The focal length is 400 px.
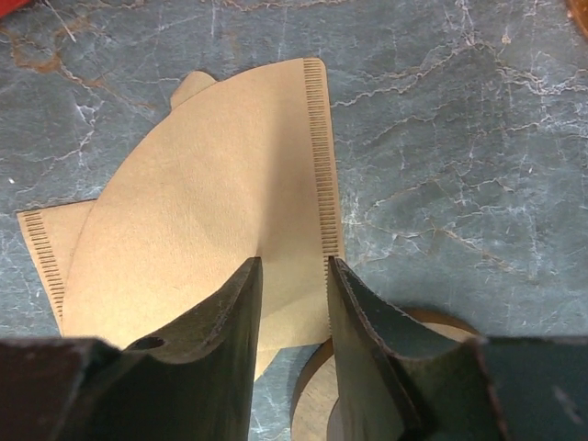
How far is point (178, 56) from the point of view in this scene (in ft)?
0.467

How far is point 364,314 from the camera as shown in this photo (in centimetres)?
9.0

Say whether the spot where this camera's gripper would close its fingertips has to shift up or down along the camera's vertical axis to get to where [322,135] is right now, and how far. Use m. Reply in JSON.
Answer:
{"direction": "up", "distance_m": 0.050}

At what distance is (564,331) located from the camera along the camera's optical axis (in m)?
0.173

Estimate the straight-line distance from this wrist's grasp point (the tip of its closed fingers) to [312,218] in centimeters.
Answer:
2.1

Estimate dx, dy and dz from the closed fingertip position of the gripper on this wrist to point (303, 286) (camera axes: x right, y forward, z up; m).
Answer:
(0.004, 0.011, -0.009)

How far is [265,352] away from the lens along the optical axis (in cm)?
16.8

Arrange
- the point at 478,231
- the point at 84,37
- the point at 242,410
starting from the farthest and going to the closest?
the point at 478,231
the point at 84,37
the point at 242,410

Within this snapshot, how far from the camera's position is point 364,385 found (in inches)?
2.81

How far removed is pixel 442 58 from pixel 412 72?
0.012m

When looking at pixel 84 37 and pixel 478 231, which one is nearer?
pixel 84 37

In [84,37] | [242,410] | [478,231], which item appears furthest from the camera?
[478,231]

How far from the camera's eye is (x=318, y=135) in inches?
5.88

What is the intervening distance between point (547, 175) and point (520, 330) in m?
0.069

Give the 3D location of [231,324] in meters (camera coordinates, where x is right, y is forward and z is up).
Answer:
(-0.013, 0.086, -0.023)

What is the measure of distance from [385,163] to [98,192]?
11.0 cm

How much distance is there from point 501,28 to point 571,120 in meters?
0.047

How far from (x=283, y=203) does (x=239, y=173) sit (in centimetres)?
2.0

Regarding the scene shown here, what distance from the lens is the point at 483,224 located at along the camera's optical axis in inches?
6.34

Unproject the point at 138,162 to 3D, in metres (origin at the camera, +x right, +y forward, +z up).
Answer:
(-0.058, 0.148, 0.022)

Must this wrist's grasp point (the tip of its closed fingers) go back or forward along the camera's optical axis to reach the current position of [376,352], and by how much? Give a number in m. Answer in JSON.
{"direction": "back", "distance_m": 0.084}

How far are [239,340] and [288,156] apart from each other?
79mm

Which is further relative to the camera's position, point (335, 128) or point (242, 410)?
point (335, 128)

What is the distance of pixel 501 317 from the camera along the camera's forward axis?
6.70 inches

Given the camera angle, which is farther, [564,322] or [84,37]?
[564,322]

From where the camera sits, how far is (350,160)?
0.153 m

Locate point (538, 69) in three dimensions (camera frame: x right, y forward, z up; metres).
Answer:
(0.094, 0.149, 0.058)
